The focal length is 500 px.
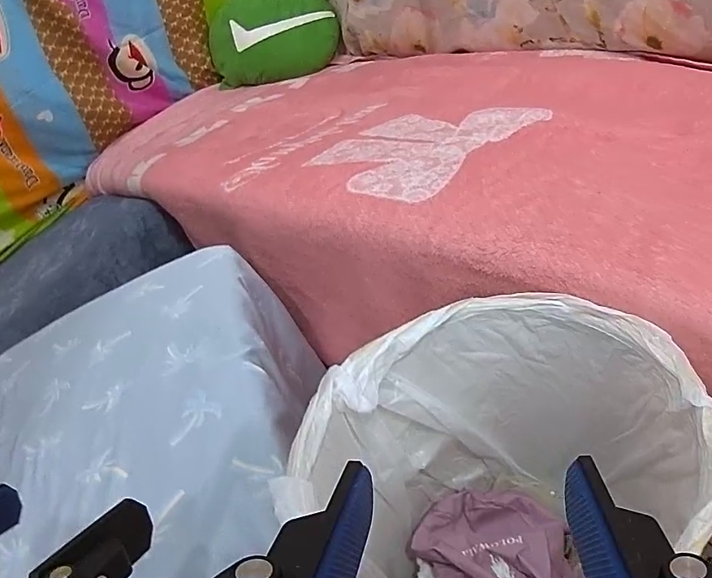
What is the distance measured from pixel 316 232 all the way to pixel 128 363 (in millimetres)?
224

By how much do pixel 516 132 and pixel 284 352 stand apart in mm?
348

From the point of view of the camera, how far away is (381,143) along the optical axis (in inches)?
23.44

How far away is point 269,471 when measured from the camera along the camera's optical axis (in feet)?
0.979

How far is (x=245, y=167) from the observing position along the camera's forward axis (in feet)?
2.149

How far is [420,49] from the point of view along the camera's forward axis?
1132mm

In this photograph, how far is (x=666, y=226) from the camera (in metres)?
0.328

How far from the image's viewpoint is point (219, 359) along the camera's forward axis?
409mm

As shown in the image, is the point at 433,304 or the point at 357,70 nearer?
the point at 433,304

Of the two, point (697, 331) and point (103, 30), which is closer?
point (697, 331)

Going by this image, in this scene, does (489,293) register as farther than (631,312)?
Yes

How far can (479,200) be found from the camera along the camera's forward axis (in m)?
0.423

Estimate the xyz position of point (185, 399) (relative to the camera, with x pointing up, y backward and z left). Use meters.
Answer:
(-0.082, -0.379, 0.138)

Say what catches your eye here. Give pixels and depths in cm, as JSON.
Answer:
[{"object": "pink-covered sofa seat", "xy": [628, 230], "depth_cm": 33.6}, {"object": "white tick", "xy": [249, 38], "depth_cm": 119.2}, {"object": "white bag", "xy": [515, 377], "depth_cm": 36.8}, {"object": "crumpled mauve bag", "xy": [490, 555], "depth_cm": 33.0}]

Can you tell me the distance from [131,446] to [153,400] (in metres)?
0.046

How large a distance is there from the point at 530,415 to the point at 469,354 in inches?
3.17

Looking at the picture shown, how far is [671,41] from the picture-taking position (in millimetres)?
690

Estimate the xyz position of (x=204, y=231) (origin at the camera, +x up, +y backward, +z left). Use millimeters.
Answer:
(89, -735, 231)
